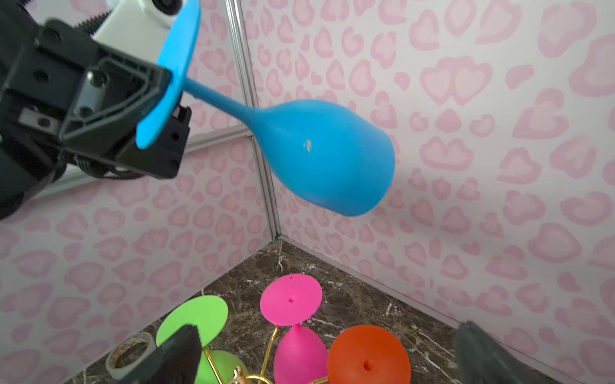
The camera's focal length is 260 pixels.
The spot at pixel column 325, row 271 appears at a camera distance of 31.7 in.
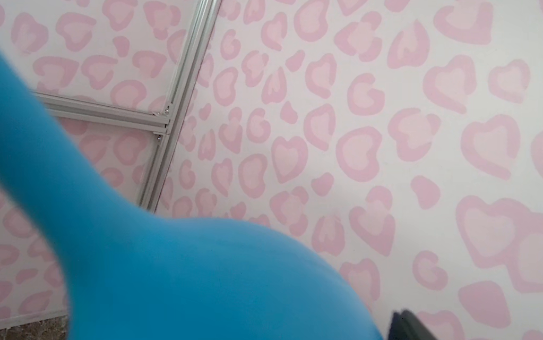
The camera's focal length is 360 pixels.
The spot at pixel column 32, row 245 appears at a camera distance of 26.6 in.
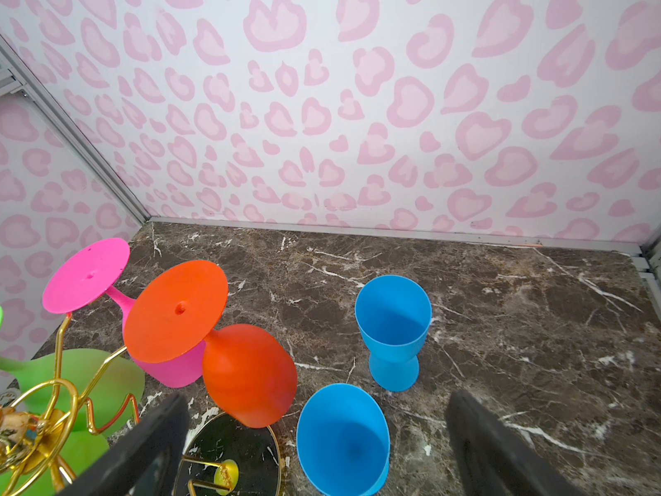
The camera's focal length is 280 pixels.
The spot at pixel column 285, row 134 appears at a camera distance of 20.9 in.
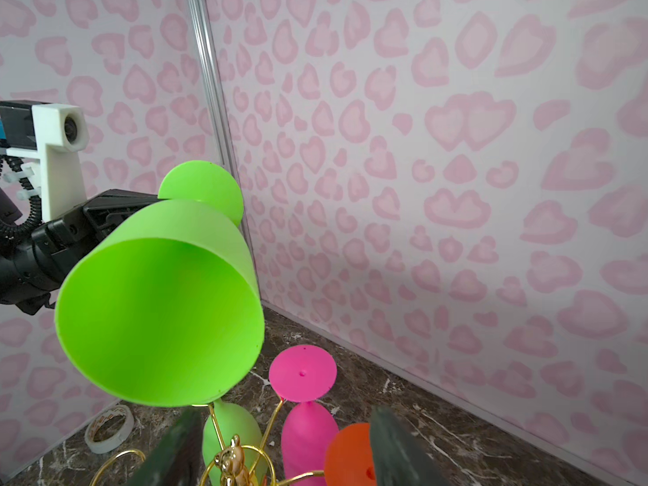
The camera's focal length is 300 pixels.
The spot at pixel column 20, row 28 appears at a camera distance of 18.8 in.
